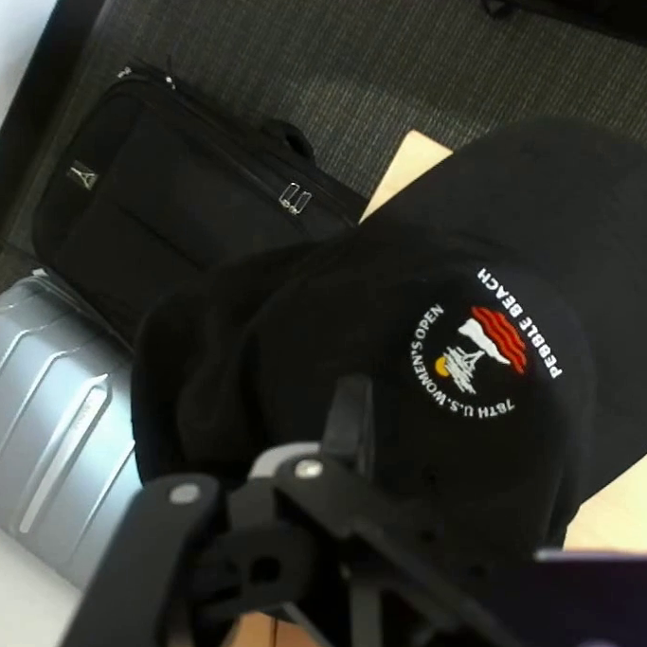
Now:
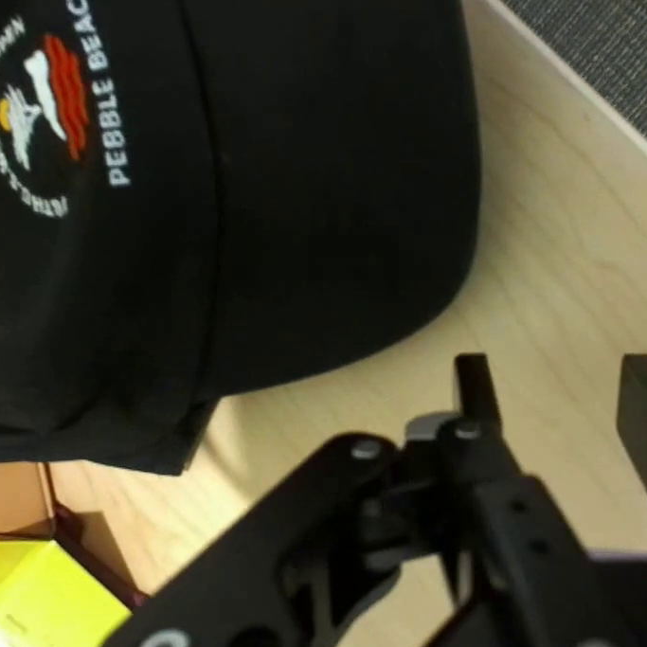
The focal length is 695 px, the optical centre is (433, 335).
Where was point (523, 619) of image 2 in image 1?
on the gripper
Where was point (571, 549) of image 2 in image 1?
on the gripper
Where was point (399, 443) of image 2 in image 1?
hidden
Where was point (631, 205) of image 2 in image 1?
out of view
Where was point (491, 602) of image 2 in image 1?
on the gripper
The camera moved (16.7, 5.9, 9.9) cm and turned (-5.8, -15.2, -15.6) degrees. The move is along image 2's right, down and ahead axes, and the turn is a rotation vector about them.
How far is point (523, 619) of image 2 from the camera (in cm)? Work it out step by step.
Same point in image 1: it moves with the camera, so can't triangulate
Estimated depth ≈ 7.5 cm
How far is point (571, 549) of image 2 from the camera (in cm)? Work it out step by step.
Same point in image 1: it moves with the camera, so can't triangulate
Estimated depth ≈ 8.9 cm
